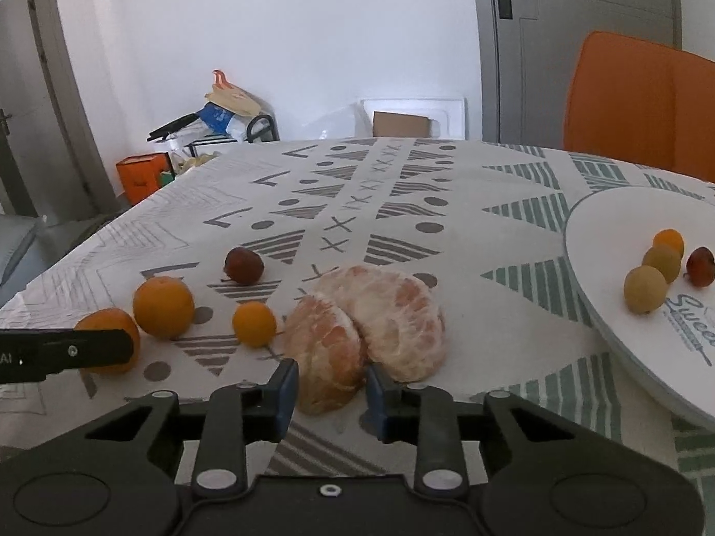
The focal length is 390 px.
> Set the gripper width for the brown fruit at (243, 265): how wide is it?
Roughly 2.6 cm
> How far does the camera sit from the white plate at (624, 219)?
Roughly 19.8 cm
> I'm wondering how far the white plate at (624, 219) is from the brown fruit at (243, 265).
Roughly 25.4 cm
